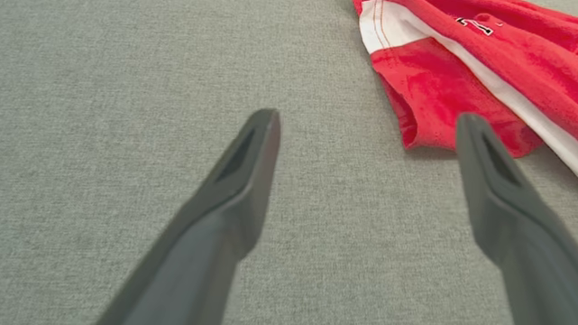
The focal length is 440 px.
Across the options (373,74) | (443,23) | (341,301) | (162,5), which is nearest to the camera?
(341,301)

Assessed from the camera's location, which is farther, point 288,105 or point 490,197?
point 288,105

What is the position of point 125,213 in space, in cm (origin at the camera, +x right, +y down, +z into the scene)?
(-8.3, 2.5, 24.6)

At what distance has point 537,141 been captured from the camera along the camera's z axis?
10.85 inches

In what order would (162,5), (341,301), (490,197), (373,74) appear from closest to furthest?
(490,197) → (341,301) → (373,74) → (162,5)

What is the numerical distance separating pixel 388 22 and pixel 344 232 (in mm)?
167

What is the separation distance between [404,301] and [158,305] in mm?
183

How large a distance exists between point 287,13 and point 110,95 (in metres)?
0.146

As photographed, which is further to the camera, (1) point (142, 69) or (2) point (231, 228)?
(1) point (142, 69)

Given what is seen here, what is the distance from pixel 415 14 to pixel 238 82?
13.7cm

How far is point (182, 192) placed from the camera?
252 mm

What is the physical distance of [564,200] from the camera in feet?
0.844

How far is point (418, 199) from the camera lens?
0.255 metres

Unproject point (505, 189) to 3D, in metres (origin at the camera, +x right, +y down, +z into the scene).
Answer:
(0.040, 0.005, 0.077)

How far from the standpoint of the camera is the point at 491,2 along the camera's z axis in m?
0.299

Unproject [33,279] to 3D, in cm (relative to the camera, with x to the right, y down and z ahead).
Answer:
(-11.7, 5.3, 22.7)

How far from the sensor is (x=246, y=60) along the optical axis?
314 mm

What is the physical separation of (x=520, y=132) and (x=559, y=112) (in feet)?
0.087

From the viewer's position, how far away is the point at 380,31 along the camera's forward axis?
12.52 inches

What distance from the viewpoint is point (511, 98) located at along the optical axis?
27.0 cm

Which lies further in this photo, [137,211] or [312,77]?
[312,77]

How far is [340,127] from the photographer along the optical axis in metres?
0.282

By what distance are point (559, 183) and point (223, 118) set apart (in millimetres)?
219
